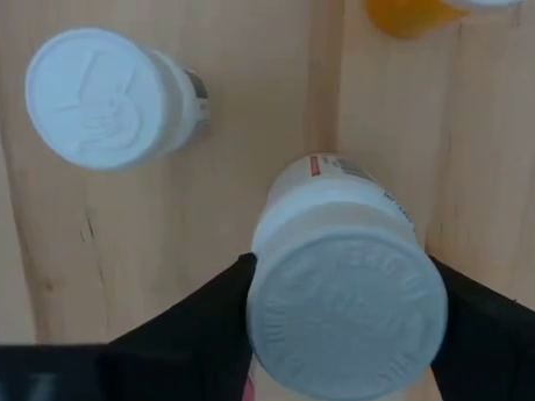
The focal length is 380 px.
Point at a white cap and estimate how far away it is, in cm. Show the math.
Location: (95, 92)
Endpoints: (26, 98), (166, 98)
Apparent size = 166 − 26 = 140 px
Actual size ≈ 3.3 cm
Distance = focal length × actual size / apparent size = 380 × 3.3 / 140 = 9.0 cm
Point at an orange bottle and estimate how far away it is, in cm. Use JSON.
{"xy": [405, 18], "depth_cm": 13.6}
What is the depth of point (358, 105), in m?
0.164
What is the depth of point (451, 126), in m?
0.169
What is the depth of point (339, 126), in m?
0.165
